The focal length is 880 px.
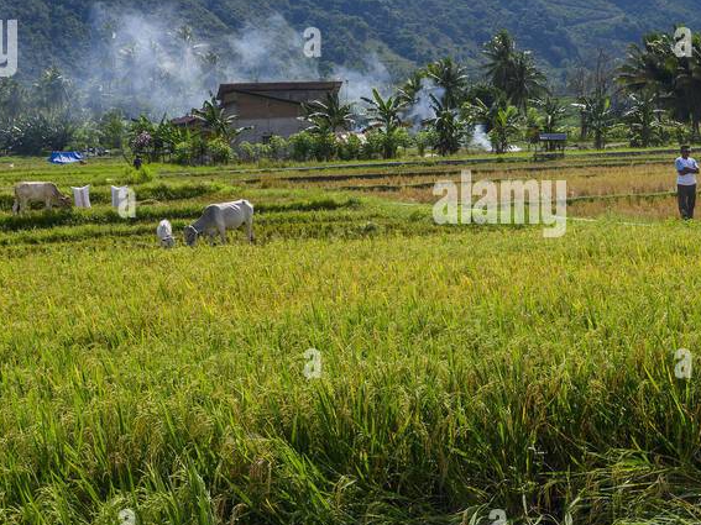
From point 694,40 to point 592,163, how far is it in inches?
986

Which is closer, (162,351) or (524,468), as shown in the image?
(524,468)

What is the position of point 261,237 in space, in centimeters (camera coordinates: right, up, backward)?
(-176, 51, -1873)

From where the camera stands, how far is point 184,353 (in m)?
6.32

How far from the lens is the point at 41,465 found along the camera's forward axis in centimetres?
469

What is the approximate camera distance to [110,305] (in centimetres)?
913

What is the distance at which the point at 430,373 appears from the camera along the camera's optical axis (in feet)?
17.4

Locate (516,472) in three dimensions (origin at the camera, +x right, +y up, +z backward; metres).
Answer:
(0.90, -1.14, -4.69)

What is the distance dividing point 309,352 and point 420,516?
1463 mm

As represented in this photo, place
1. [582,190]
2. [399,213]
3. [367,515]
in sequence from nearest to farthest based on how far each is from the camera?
[367,515]
[399,213]
[582,190]

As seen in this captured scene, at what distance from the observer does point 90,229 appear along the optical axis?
2088 centimetres

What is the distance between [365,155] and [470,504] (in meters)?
49.2

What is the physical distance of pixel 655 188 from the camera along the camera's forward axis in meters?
24.9

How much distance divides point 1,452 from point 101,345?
281 cm

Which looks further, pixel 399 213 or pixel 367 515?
pixel 399 213

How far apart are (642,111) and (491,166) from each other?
23.0 meters

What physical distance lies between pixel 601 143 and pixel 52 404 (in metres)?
58.5

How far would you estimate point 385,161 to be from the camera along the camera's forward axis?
47.8 metres

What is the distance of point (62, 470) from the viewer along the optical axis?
459 centimetres

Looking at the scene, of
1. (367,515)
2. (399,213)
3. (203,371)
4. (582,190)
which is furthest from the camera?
(582,190)

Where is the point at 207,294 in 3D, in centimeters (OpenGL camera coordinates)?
(-145, -34, -956)

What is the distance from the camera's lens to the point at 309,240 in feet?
54.3
